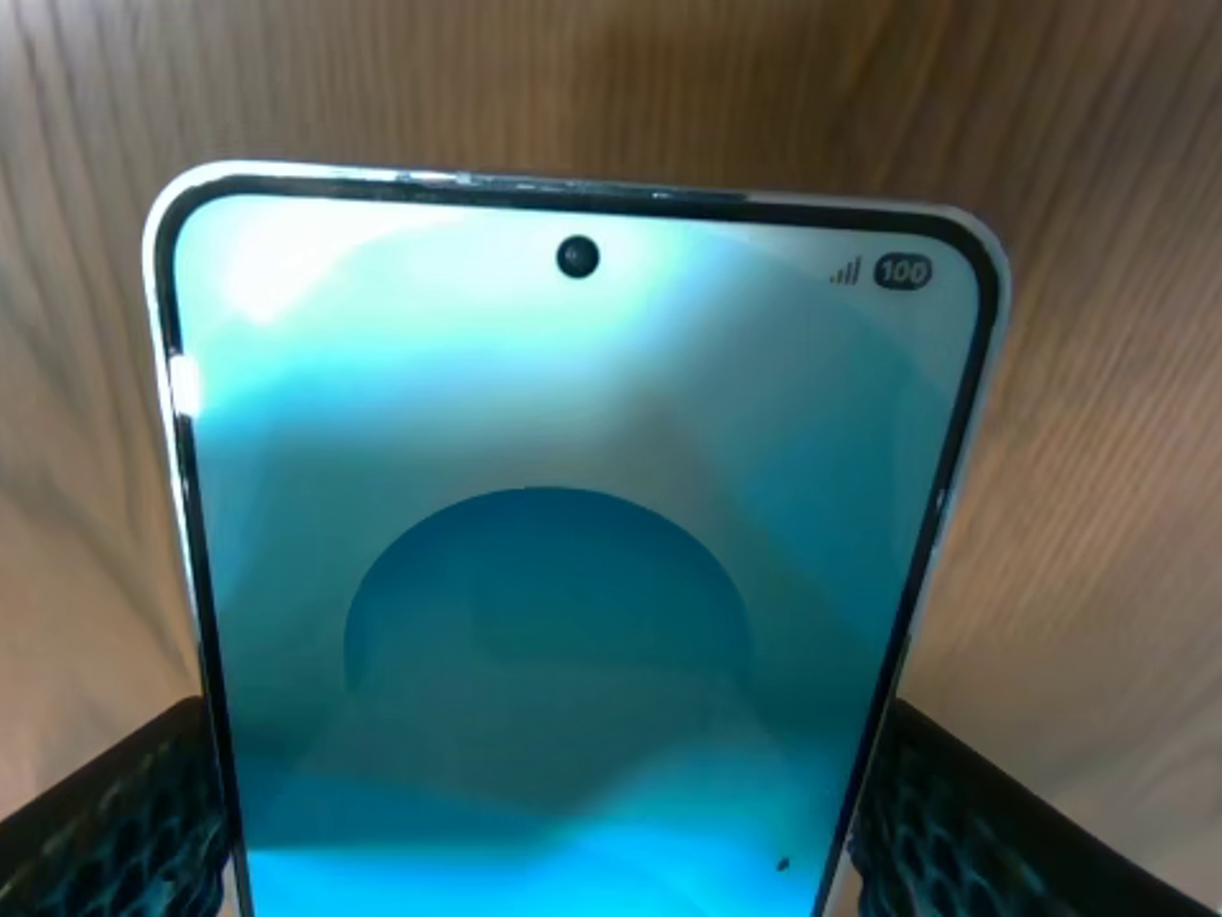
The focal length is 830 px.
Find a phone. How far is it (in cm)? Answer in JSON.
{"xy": [571, 408], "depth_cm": 7.5}
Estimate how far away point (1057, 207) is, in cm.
20.6
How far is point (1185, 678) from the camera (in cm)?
34.3
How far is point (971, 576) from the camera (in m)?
0.28
